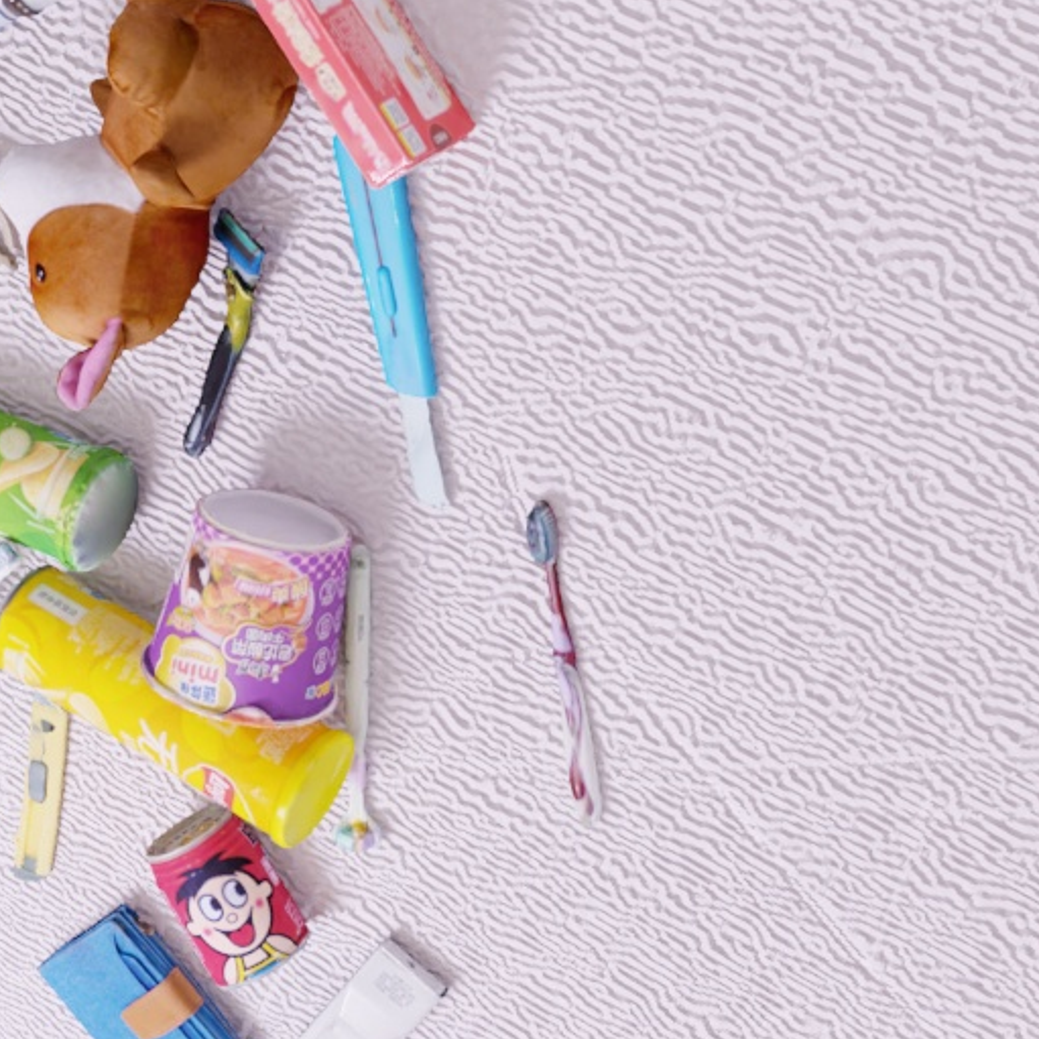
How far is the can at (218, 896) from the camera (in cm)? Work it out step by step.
Edges: (183, 819), (272, 970)
Actual span parallel to the image plane ≈ 10.4 cm
Span in pixels = √((272 - 183)² + (970 - 819)²) = 175 px
Focal length ≈ 1870 px
Distance = focal length · actual span / span in pixels = 1870 · 10.4 / 175 = 111.1 cm
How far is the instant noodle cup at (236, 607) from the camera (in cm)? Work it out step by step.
Edges: (248, 488), (248, 723)
Actual span parallel to the image plane ≈ 12.5 cm
Span in pixels = 723 - 488 = 235 px
Distance = focal length · actual span / span in pixels = 1870 · 12.5 / 235 = 99.5 cm
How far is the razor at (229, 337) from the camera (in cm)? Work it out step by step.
Edges: (233, 211), (200, 455)
Actual span parallel to the image plane ≈ 12.9 cm
Span in pixels = √((233 - 200)² + (455 - 211)²) = 246 px
Distance = focal length · actual span / span in pixels = 1870 · 12.9 / 246 = 98.1 cm
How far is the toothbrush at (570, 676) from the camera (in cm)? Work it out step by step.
Edges: (537, 499), (591, 816)
Actual span parallel to the image plane ≈ 16.7 cm
Span in pixels = √((591 - 537)² + (816 - 499)²) = 322 px
Distance = focal length · actual span / span in pixels = 1870 · 16.7 / 322 = 97.0 cm
